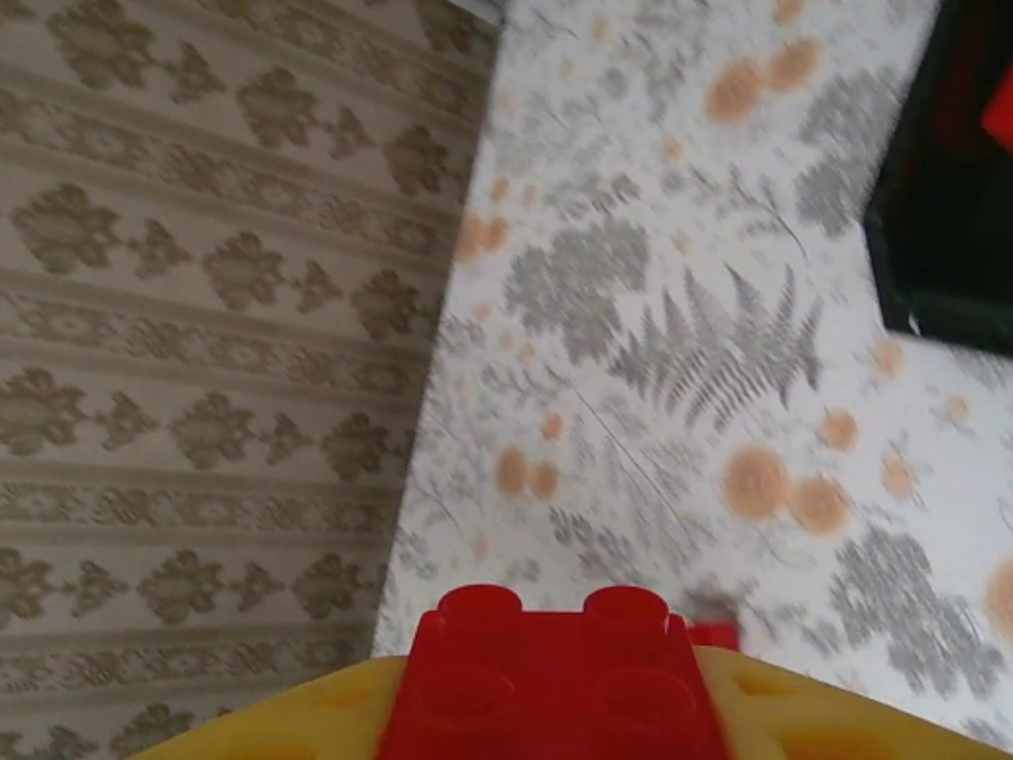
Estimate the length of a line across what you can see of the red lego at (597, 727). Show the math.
Physical size ≈ 3.1 cm
Edges: (386, 727), (716, 727)
Apparent size = 716 − 386 = 330 px
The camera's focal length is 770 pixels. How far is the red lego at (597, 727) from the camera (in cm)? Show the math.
Depth = focal length × physical size / apparent size = 770 × 3.1 / 330 = 7.2 cm
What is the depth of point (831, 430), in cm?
39.1
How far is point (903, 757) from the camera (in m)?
0.065
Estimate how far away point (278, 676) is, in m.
0.743
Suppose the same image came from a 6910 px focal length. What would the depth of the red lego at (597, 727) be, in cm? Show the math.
Depth = focal length × physical size / apparent size = 6910 × 3.1 / 330 = 64.9 cm
